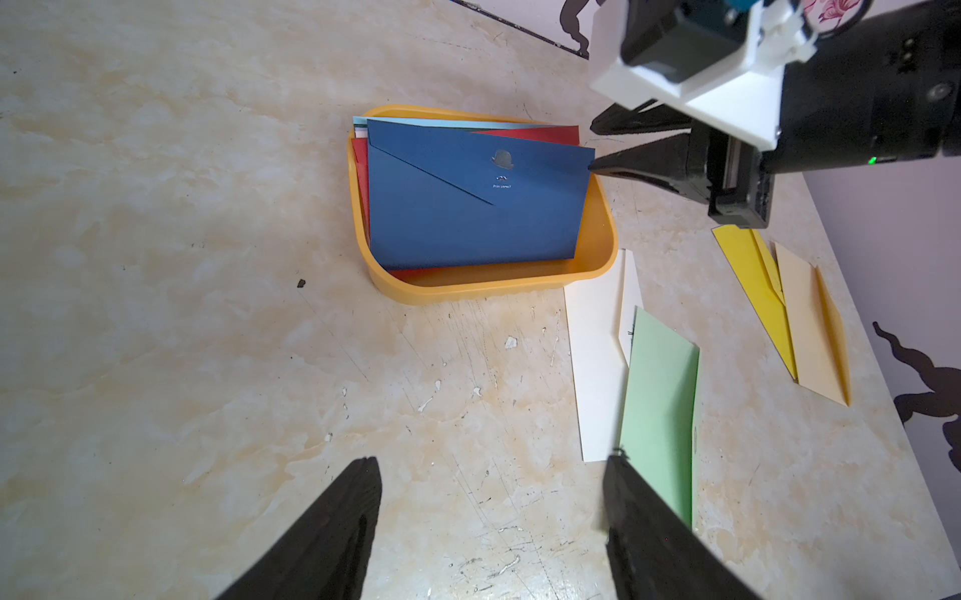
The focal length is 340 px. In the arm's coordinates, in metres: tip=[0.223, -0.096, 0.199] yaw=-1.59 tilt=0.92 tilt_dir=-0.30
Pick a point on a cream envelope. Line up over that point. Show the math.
Cream envelope: at (592, 363)
Spot straight below the gripper: (399, 454)
Offset right in the image: about 0.192 m
Offset up in the image: about 0.078 m
Image right, in the arm's axes = (cos(yaw), sin(yaw)) = (cos(-1.59), sin(-1.59)) = (-0.019, -1.000)
Image up, in the arm's axes = (-sin(yaw), cos(yaw)) = (1.000, -0.019)
Move = offset right * image right + offset up * image up = 0.192 * (-0.019, -1.000) + 0.078 * (1.000, -0.019) = (0.074, -0.193) m
Target = tip + move = (0.223, -0.096) + (0.074, -0.193) = (0.297, -0.289) m
Distance to move = sqrt(0.074^2 + (-0.193)^2) = 0.207 m
Lined up before moving (within 0.02 m)? 0.207 >= 0.02, so no
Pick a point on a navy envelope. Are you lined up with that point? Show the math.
Navy envelope: at (467, 218)
Spot straight below the gripper: (399, 454)
Offset right in the image: about 0.036 m
Offset up in the image: about 0.176 m
Image right, in the arm's axes = (cos(yaw), sin(yaw)) = (cos(-1.59), sin(-1.59)) = (-0.019, -1.000)
Image up, in the arm's axes = (-sin(yaw), cos(yaw)) = (1.000, -0.019)
Move = offset right * image right + offset up * image up = 0.036 * (-0.019, -1.000) + 0.176 * (1.000, -0.019) = (0.175, -0.039) m
Target = tip + move = (0.223, -0.096) + (0.175, -0.039) = (0.398, -0.135) m
Distance to move = sqrt(0.175^2 + (-0.039)^2) = 0.179 m
Lined up (within 0.02 m)? 0.179 >= 0.02, so no
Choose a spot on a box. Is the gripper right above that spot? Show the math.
Box: at (499, 288)
Spot straight below the gripper: (399, 454)
Offset right in the image: about 0.060 m
Offset up in the image: about 0.112 m
Image right, in the arm's axes = (cos(yaw), sin(yaw)) = (cos(-1.59), sin(-1.59)) = (-0.019, -1.000)
Image up, in the arm's axes = (-sin(yaw), cos(yaw)) = (1.000, -0.019)
Move = offset right * image right + offset up * image up = 0.060 * (-0.019, -1.000) + 0.112 * (1.000, -0.019) = (0.111, -0.062) m
Target = tip + move = (0.223, -0.096) + (0.111, -0.062) = (0.334, -0.158) m
Distance to move = sqrt(0.111^2 + (-0.062)^2) = 0.127 m
Lined up (within 0.02 m)? 0.127 >= 0.02, so no
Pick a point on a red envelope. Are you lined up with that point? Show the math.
Red envelope: at (536, 134)
Spot straight below the gripper: (399, 454)
Offset right in the image: about 0.093 m
Offset up in the image: about 0.257 m
Image right, in the arm's axes = (cos(yaw), sin(yaw)) = (cos(-1.59), sin(-1.59)) = (-0.019, -1.000)
Image up, in the arm's axes = (-sin(yaw), cos(yaw)) = (1.000, -0.019)
Move = offset right * image right + offset up * image up = 0.093 * (-0.019, -1.000) + 0.257 * (1.000, -0.019) = (0.255, -0.098) m
Target = tip + move = (0.223, -0.096) + (0.255, -0.098) = (0.478, -0.194) m
Distance to move = sqrt(0.255^2 + (-0.098)^2) = 0.273 m
Lined up (within 0.02 m)? 0.273 >= 0.02, so no
